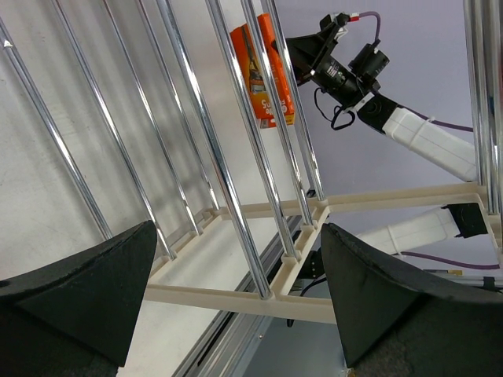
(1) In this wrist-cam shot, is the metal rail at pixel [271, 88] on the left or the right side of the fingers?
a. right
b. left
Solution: a
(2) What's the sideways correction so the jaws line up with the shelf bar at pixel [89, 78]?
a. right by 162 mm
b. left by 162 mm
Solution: b
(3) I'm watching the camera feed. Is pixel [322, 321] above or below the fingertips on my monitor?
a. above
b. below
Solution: b
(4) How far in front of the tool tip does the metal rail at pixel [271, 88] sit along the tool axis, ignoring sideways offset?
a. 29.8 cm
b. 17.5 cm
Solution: b
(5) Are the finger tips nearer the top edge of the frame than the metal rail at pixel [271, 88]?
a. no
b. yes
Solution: a
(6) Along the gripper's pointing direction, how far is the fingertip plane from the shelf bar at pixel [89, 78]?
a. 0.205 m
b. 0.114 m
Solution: a
